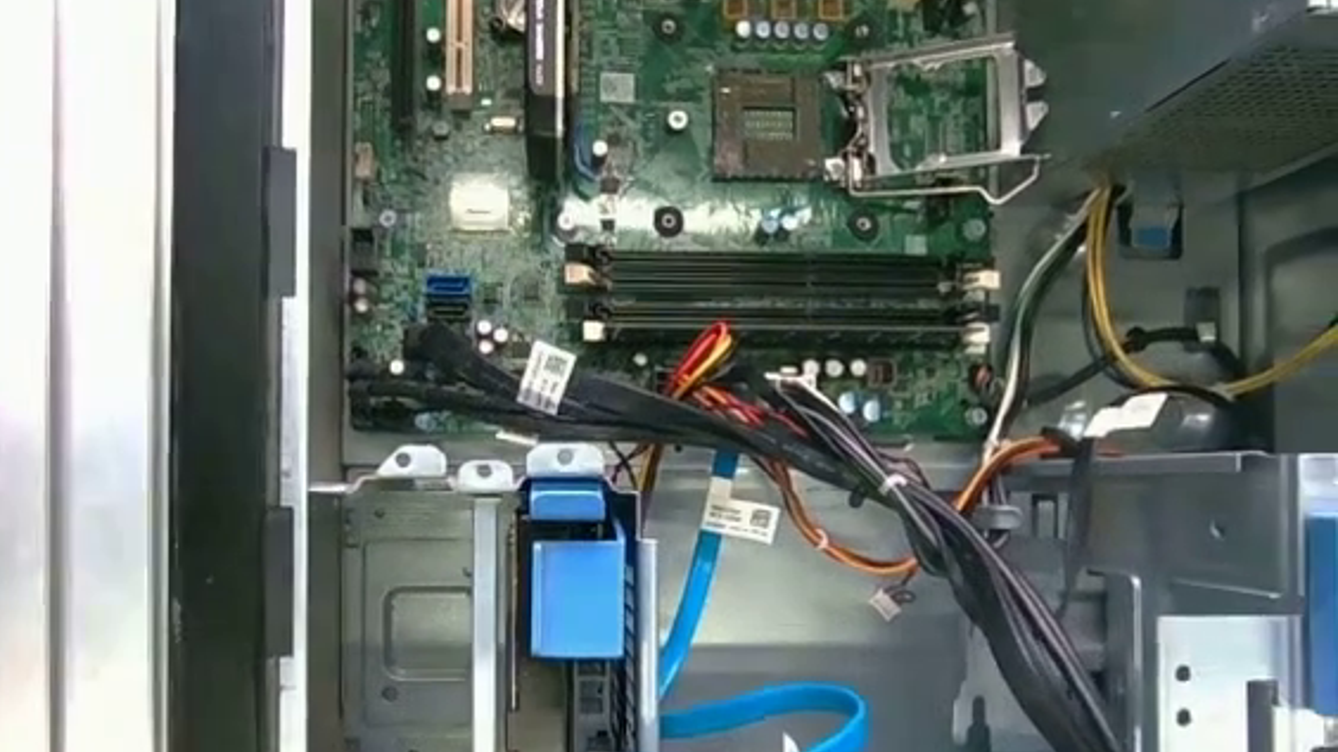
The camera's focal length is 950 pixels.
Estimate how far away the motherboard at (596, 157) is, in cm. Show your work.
True span ≈ 22.5 cm
Opposite edges: (353, 155), (965, 161)
Span in the image = √((965 - 353)² + (161 - 155)²) = 612 px
Depth = focal length × true span / span in the image = 950 × 22.5 / 612 = 34.9 cm
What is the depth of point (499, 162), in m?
0.354
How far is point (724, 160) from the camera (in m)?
0.355
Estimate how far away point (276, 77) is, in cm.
19.8
